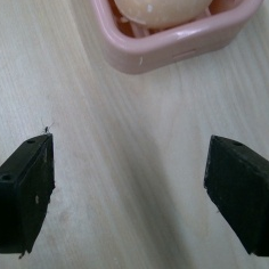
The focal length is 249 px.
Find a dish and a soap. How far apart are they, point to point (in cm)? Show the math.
Dish: at (161, 49), depth: about 12.5 cm
Soap: at (161, 8), depth: about 11.7 cm
Gap across the image: about 1.7 cm
Depth gap = 12.5 - 11.7 = 0.8 cm
Straight-line distance = sqrt(gap across the image^2 + depth gap^2) = sqrt(1.7^2 + 0.8^2) = 1.9 cm
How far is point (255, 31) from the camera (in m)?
0.150
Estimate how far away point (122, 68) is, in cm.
14.9
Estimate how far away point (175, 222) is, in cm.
15.2
